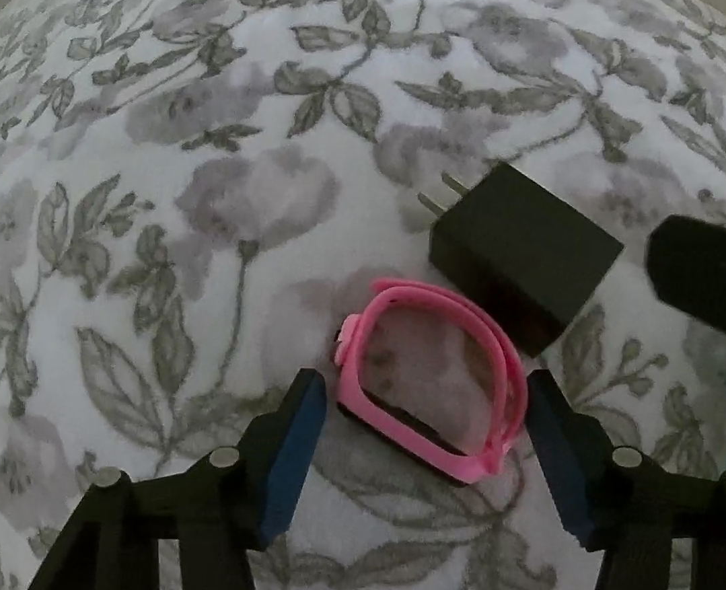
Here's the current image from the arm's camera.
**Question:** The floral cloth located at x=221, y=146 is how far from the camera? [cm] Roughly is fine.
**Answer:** Roughly 17 cm.

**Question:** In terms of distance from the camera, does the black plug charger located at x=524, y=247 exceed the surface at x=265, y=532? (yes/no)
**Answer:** yes

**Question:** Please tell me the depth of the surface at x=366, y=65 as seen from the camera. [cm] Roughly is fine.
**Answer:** Looks like 18 cm.

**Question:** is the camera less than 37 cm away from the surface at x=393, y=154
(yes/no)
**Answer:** yes

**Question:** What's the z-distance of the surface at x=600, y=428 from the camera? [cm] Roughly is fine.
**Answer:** About 8 cm.

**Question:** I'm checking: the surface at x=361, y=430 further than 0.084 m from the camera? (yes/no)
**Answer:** yes

